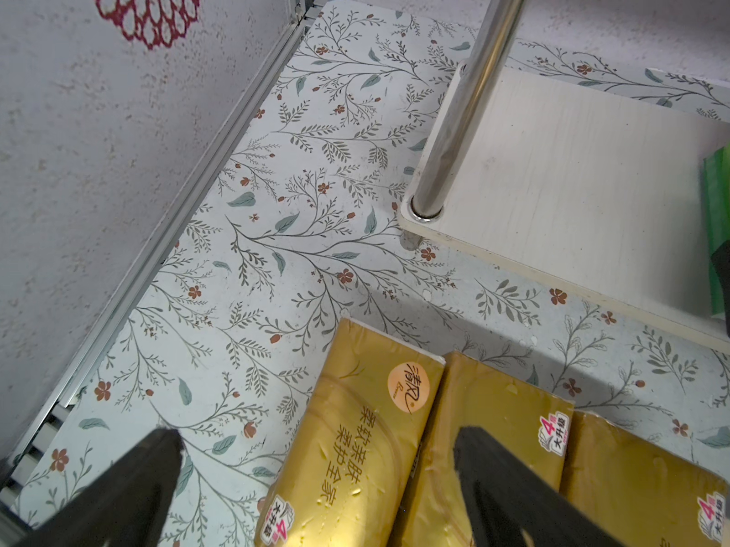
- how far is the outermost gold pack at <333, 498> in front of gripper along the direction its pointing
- Around 0.049m
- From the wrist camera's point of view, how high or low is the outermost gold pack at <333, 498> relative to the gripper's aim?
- 0.118m down
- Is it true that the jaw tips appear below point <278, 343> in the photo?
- Yes
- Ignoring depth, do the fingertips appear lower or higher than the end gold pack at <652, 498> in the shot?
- Higher
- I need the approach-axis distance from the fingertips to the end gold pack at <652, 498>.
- Around 0.044m
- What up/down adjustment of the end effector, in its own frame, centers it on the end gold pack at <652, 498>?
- 0.108m down
